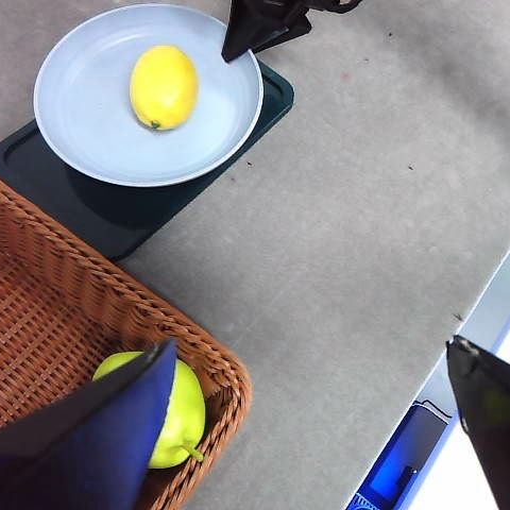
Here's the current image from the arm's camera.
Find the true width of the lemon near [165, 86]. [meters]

0.061 m

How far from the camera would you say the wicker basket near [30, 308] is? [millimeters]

384 mm

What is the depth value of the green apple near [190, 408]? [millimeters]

308 mm

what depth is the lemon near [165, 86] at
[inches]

17.0 in

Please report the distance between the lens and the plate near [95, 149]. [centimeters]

44.6 cm

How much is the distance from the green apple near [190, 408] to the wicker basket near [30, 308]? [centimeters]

17.4 cm

